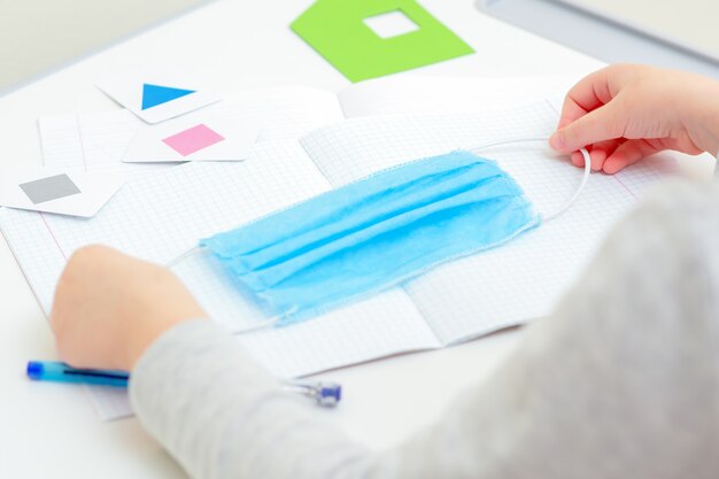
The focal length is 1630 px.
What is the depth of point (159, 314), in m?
0.790
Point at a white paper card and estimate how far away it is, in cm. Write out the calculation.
Location: (193, 140)
Edges: (128, 147), (259, 133)
Size in the image = √((259 - 128)² + (147 - 133)²) = 132 px
Physical size ≈ 7.9 cm
Distance from the camera = focal length × physical size / size in the image = 1630 × 7.9 / 132 = 97.6 cm
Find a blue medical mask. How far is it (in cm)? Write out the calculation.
Location: (375, 233)
Edges: (232, 275), (519, 190)
Size in the image = √((519 - 232)² + (275 - 190)²) = 299 px
Physical size ≈ 16.5 cm
Distance from the camera = focal length × physical size / size in the image = 1630 × 16.5 / 299 = 89.9 cm
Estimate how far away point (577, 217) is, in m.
0.930
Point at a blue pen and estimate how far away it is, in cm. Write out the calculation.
Location: (122, 379)
Edges: (28, 370), (340, 393)
Size in the image = √((340 - 28)² + (393 - 370)²) = 313 px
Physical size ≈ 15.7 cm
Distance from the camera = focal length × physical size / size in the image = 1630 × 15.7 / 313 = 81.8 cm
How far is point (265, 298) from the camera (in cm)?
85.4
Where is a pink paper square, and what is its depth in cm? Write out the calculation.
Location: (193, 139)
Edges: (165, 144), (219, 134)
Size in the image = √((219 - 165)² + (144 - 134)²) = 55 px
Physical size ≈ 3.3 cm
Distance from the camera = focal length × physical size / size in the image = 1630 × 3.3 / 55 = 97.8 cm
